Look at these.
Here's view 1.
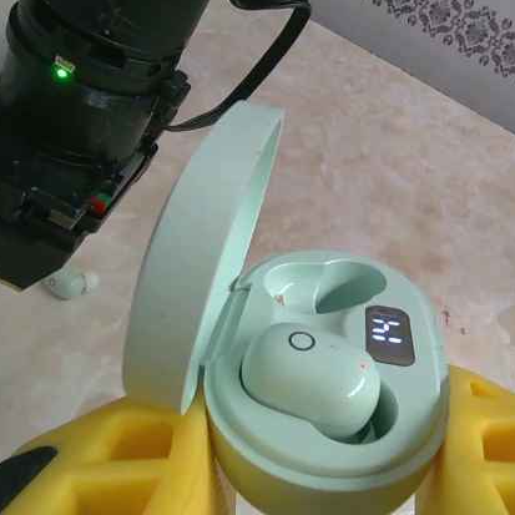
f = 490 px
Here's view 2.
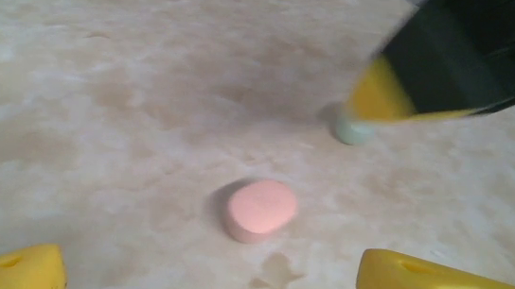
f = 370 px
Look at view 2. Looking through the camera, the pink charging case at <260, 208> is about 0.285 m away.
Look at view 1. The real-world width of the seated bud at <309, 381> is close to 0.014 m.
